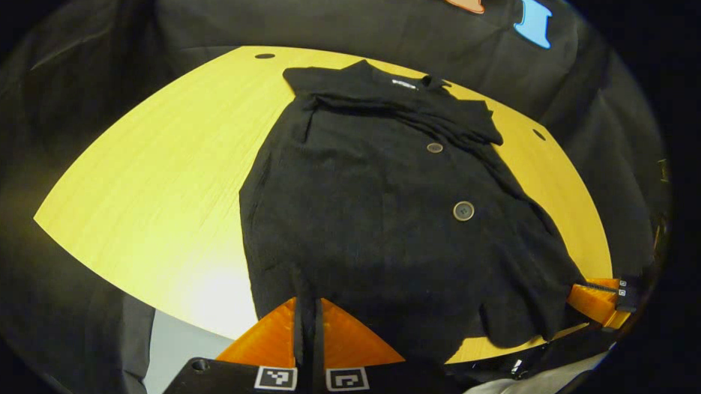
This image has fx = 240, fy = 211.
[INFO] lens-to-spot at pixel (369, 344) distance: 82 mm.
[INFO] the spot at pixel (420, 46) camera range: 559 mm.
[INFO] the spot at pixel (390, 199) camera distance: 220 mm.
